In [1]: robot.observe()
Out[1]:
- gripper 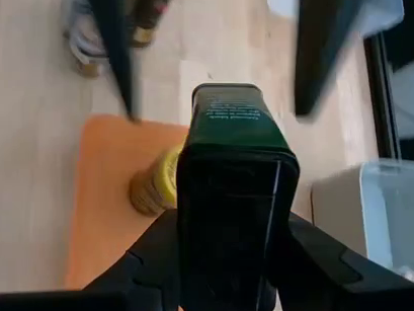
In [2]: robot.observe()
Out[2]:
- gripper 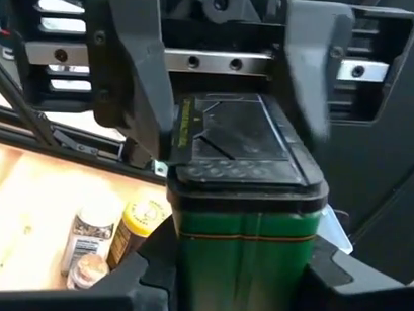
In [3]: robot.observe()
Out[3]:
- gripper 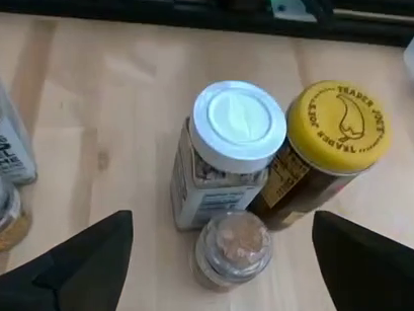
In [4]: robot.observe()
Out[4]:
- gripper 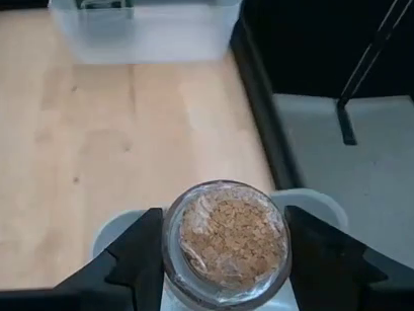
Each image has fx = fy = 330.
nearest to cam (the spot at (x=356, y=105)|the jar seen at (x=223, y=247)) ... jar seen at (x=223, y=247)
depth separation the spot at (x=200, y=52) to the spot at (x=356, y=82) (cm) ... 106.6
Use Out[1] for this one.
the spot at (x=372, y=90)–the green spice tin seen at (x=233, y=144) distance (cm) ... 49.0
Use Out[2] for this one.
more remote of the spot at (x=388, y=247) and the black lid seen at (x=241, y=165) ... spot at (x=388, y=247)
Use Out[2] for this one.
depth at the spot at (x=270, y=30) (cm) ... 15.4
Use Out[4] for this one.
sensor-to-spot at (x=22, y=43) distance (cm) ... 37.2
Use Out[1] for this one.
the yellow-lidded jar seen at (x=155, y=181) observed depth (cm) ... 23.3
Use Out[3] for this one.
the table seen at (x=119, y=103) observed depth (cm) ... 27.2
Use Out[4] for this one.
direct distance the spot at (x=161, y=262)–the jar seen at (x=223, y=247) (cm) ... 2.1
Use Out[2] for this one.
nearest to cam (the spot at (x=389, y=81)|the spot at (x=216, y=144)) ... spot at (x=216, y=144)
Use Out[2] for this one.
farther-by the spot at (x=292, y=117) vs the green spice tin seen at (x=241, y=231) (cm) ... 4.8
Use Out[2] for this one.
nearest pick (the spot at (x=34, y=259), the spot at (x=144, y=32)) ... spot at (x=144, y=32)
